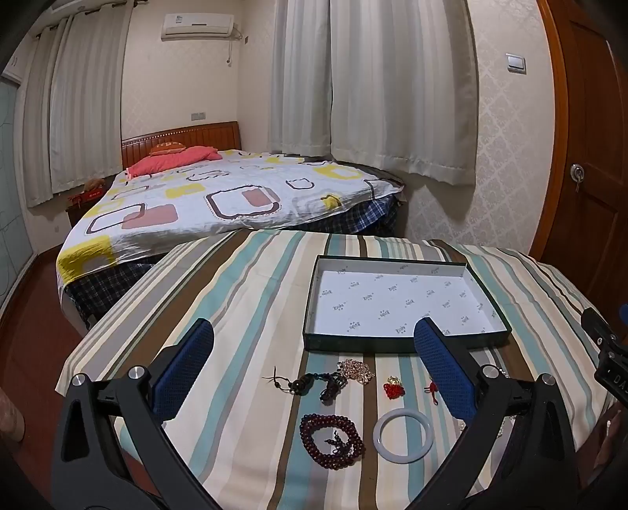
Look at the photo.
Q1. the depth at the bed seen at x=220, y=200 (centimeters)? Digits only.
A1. 80.4

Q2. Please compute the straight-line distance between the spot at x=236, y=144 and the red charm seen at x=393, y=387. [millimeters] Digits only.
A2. 2872

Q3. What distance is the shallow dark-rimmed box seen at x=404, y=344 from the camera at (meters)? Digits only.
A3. 0.291

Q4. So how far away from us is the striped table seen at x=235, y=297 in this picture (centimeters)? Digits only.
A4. 40.5

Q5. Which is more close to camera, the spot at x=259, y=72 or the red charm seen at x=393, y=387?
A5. red charm seen at x=393, y=387

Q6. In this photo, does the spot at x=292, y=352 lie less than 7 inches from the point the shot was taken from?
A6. Nope

